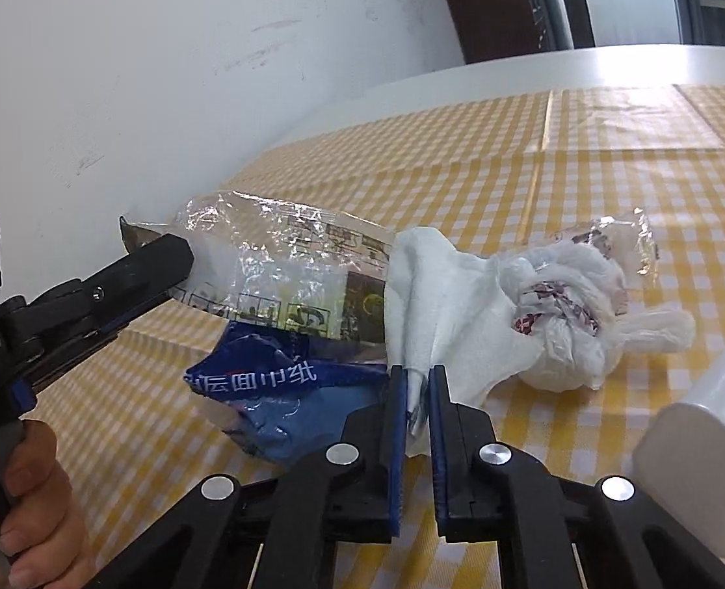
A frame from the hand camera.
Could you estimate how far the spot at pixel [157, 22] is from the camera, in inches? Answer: 23.3 in
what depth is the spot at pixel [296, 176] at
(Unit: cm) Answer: 57.9 cm
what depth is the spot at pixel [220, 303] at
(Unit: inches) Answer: 6.3 in
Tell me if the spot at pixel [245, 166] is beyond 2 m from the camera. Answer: no
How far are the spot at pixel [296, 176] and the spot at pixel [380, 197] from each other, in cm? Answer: 22.6 cm
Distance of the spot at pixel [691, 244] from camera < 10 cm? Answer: no
